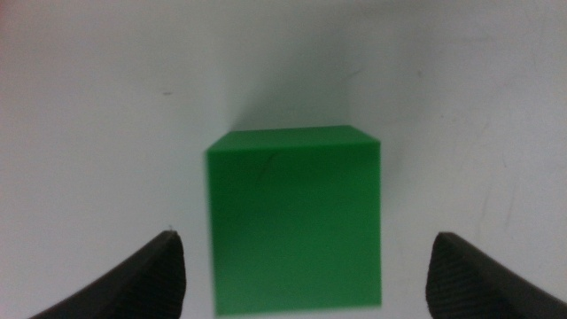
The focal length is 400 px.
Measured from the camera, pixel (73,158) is 15cm away.
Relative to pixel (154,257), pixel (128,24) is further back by 5cm.
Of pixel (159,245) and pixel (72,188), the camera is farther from pixel (72,188).
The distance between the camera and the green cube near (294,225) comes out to 12cm.
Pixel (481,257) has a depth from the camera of 10cm.
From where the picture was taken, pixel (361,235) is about 12cm away.
